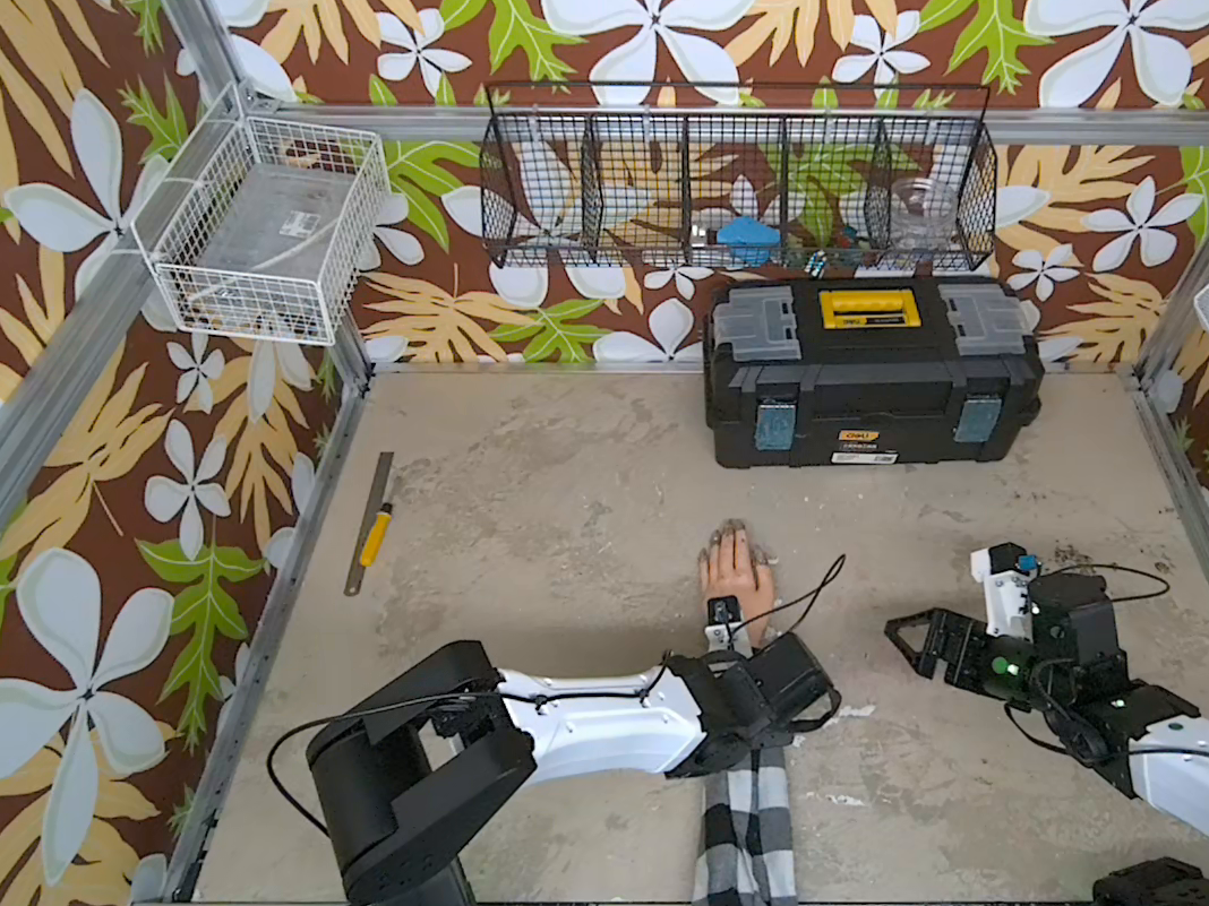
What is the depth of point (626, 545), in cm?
104.4
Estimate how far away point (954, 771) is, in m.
0.87
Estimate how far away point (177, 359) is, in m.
0.85
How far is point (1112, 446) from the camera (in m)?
1.16
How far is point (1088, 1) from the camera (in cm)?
86.1
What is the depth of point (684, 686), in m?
0.63
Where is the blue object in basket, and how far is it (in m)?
(744, 235), 0.962 m
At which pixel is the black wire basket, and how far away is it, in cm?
(814, 177), 99.5 cm
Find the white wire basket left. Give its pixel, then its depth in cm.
(260, 229), 86.8 cm
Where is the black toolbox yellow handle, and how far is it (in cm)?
(883, 369), 99.0 cm
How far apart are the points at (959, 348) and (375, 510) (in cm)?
76.3
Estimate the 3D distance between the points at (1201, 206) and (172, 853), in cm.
140.0
